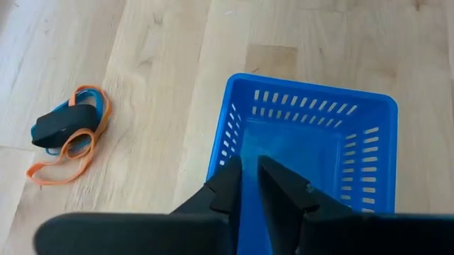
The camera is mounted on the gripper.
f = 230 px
[request] is the blue basket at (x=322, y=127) left of the jaws
[reply] no
[request] Distance from the jaw tips to the blue basket along the approach axis (centimetres)? Just the number.
[reply] 9.3
